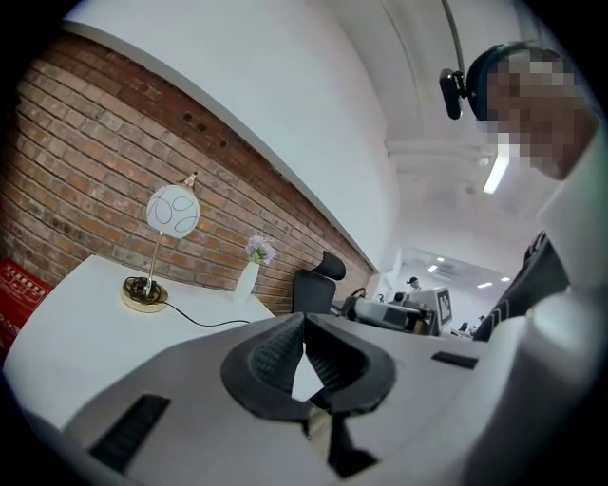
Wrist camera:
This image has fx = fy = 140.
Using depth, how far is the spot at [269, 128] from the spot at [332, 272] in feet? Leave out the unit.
3.2

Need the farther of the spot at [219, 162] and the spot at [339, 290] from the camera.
spot at [339, 290]

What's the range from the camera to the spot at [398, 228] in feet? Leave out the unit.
9.1

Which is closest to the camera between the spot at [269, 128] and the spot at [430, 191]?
spot at [269, 128]

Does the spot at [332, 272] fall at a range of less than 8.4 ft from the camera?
yes

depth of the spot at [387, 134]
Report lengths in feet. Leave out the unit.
5.0

